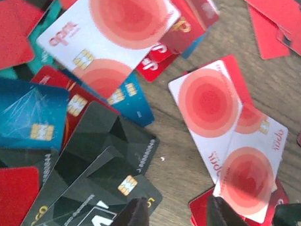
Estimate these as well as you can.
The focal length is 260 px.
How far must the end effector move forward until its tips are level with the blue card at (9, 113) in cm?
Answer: 5.5
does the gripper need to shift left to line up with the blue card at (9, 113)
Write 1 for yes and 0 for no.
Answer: 1
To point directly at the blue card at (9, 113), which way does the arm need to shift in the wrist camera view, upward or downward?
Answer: up
